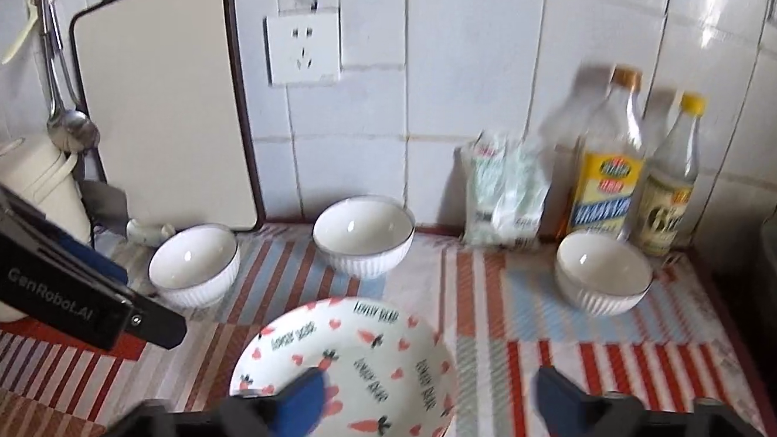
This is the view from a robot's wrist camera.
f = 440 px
**I'm about to grab the plastic packet. How wide is it?**
~10.5 centimeters.

**what depth is the large white ribbed bowl at (603,276) at**
~50.1 centimeters.

**What's the camera depth reading for the cutting board?**
~41.2 centimeters.

**closer one? the wall socket at (304,43) / the smaller white bowl at (362,234)**
The wall socket.

